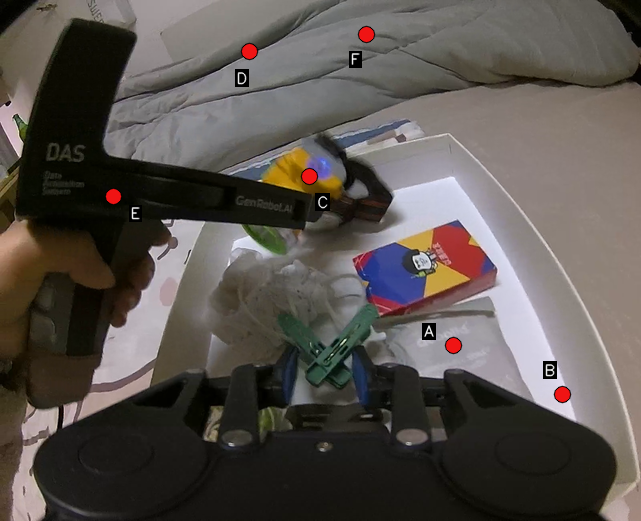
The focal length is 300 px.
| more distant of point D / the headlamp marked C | Point D |
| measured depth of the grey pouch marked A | 153 millimetres |
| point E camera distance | 97 millimetres |
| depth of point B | 126 millimetres |
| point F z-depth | 415 millimetres |
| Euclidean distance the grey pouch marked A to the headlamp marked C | 141 millimetres |
